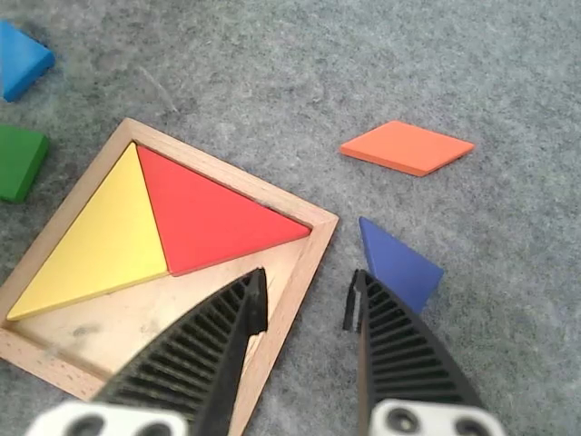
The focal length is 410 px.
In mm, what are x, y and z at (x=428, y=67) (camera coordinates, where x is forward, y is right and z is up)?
(254, 87, 90)

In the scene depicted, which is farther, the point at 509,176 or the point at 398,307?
the point at 509,176

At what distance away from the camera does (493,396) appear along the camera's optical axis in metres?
0.196

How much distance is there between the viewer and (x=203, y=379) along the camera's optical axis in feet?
0.292

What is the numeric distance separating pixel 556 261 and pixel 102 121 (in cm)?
25.4

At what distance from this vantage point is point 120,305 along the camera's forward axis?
19.2 cm

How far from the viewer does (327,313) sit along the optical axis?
0.202 meters

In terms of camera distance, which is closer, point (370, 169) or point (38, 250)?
point (38, 250)

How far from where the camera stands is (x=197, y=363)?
0.308 feet

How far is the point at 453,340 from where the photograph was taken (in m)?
0.203

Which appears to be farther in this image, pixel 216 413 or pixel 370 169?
pixel 370 169

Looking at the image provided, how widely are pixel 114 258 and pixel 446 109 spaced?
0.656 feet

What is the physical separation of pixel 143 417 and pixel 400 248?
15.7cm

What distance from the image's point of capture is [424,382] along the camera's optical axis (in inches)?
3.34

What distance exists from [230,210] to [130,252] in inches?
1.98

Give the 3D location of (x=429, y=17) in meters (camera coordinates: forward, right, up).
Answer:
(0.267, 0.092, 0.127)

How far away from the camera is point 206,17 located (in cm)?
25.1

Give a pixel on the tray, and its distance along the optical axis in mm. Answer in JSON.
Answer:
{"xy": [308, 259], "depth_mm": 204}
